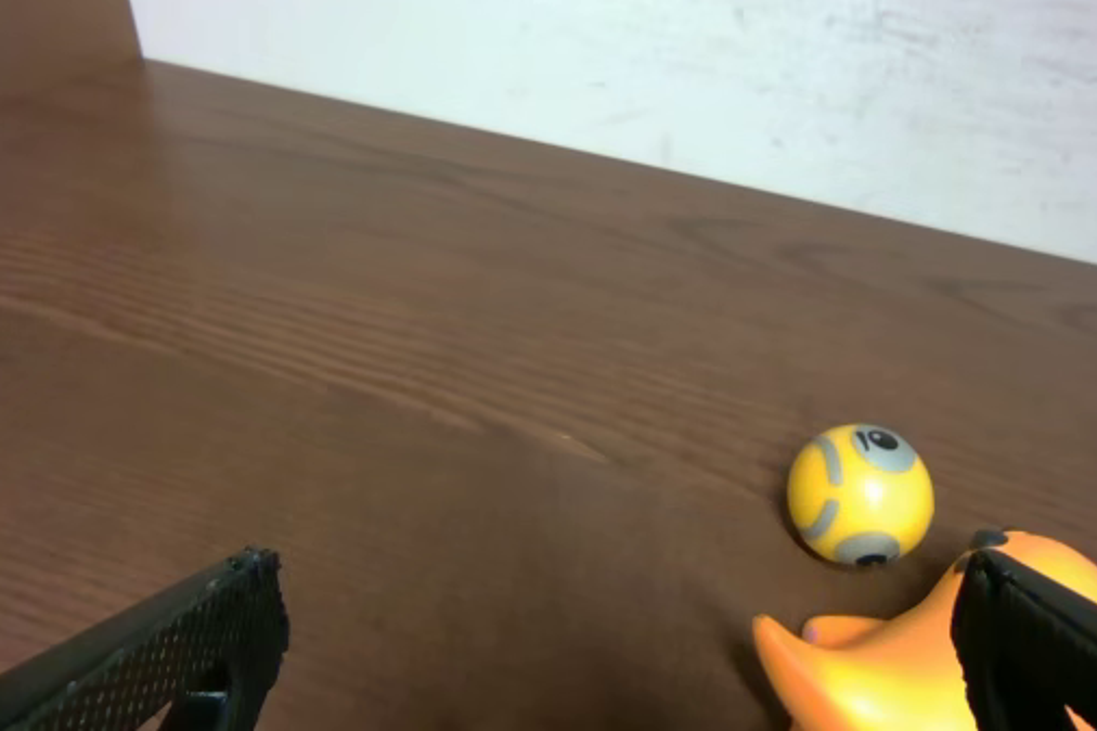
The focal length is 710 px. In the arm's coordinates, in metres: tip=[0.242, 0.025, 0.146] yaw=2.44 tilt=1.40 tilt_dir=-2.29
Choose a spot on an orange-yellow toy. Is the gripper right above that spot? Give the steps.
Orange-yellow toy: pixel (868, 677)
Spot straight below the gripper: below the picture
Error right in the picture ~ 0.091 m
Error up in the picture ~ 0.048 m
Picture right, in the arm's axes = (cos(yaw), sin(yaw)) = (cos(2.44), sin(2.44)) = (-0.764, 0.645)
Picture up, in the arm's axes = (-sin(yaw), cos(yaw)) = (-0.645, -0.764)
Move = error right * picture right + error up * picture up = 0.091 * (-0.764, 0.645) + 0.048 * (-0.645, -0.764) = (-0.100, 0.022) m
Target = tip + move = (0.242, 0.025) + (-0.100, 0.022) = (0.142, 0.047) m
Distance to move = sqrt((-0.100)**2 + 0.022**2) = 0.102 m
Lined up (within 0.02 m)? 0.102 >= 0.02, so no
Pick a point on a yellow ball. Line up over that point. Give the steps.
Yellow ball: pixel (857, 478)
Spot straight below the gripper: below the picture
Error right in the picture ~ 0.114 m
Error up in the picture ~ 0.133 m
Picture right, in the arm's axes = (cos(yaw), sin(yaw)) = (cos(2.44), sin(2.44)) = (-0.764, 0.645)
Picture up, in the arm's axes = (-sin(yaw), cos(yaw)) = (-0.645, -0.764)
Move = error right * picture right + error up * picture up = 0.114 * (-0.764, 0.645) + 0.133 * (-0.645, -0.764) = (-0.173, -0.028) m
Target = tip + move = (0.242, 0.025) + (-0.173, -0.028) = (0.069, -0.003) m
Distance to move = sqrt((-0.173)**2 + (-0.028)**2) = 0.175 m
Lined up already (within 0.02 m)? 0.175 >= 0.02, so no
